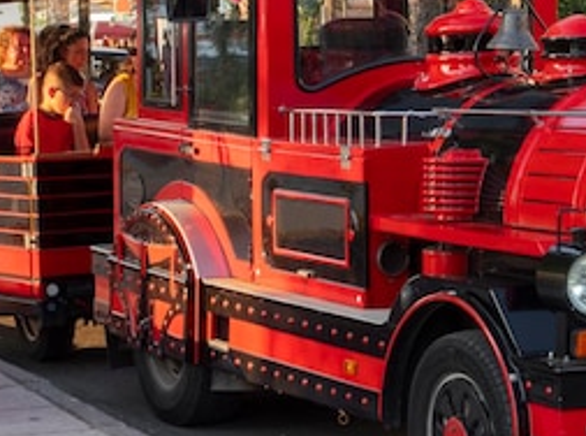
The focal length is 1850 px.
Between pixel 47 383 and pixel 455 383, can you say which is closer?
pixel 455 383

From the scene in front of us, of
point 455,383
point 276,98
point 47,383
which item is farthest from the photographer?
point 47,383

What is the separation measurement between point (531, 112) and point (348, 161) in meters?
0.88

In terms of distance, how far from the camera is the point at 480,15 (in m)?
7.81

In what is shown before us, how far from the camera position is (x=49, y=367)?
10991mm

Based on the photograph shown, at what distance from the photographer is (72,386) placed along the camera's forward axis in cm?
1036

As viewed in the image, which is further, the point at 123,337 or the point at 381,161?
the point at 123,337

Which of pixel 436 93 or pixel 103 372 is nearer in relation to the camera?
pixel 436 93

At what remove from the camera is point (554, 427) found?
20.0ft

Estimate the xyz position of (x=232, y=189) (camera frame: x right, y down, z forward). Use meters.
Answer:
(-0.27, -0.13, 8.42)

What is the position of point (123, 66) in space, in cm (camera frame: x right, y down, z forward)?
(-104, -93, 1138)

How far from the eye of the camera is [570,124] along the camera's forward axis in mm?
6658

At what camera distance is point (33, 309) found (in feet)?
34.9

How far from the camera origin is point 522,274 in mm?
6679

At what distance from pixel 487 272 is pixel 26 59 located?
622 cm

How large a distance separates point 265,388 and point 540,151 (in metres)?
2.18

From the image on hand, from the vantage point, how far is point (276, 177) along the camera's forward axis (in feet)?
26.4

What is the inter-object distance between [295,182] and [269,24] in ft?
2.38

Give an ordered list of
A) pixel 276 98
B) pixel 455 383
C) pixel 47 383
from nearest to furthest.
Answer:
pixel 455 383
pixel 276 98
pixel 47 383

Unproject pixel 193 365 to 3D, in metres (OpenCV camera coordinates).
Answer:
(-0.47, 0.69, 8.79)

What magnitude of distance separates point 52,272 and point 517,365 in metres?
4.83

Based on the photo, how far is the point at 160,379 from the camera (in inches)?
364

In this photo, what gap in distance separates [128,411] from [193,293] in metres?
1.24
